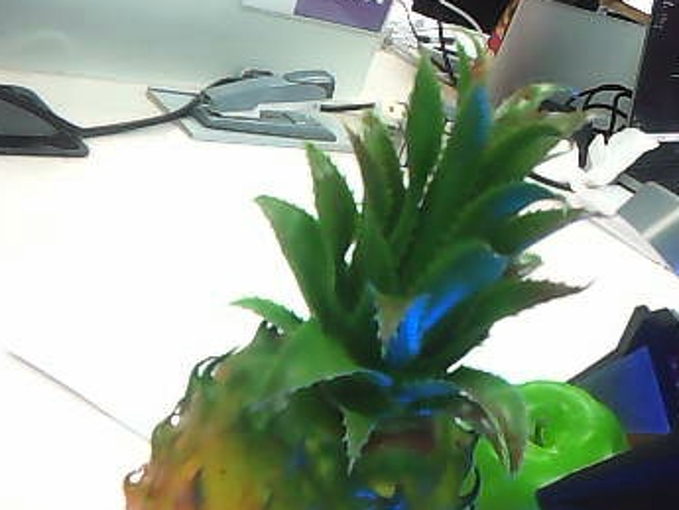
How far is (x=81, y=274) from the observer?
492 mm

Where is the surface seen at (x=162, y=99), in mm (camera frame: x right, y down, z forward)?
(-149, -132, 762)

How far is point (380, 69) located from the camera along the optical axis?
44.90 inches

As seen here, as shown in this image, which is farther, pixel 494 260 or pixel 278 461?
pixel 278 461

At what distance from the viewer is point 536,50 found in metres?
1.108

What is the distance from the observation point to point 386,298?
208 millimetres

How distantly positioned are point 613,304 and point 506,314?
1.695 ft

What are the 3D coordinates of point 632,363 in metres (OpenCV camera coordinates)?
(0.140, 0.052, 0.423)

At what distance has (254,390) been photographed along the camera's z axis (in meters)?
0.248

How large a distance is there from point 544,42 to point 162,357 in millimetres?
809

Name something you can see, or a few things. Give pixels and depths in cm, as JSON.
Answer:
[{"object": "pineapple", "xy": [323, 495], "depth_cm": 23.8}]

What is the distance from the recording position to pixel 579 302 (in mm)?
689

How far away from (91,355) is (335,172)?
9.45 inches

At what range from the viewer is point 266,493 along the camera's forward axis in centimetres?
23.9

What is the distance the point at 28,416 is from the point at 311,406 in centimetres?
19.0

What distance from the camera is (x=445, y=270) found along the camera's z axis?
0.713 feet

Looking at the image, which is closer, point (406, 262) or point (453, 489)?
point (406, 262)

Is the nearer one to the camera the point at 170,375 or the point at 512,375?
the point at 170,375
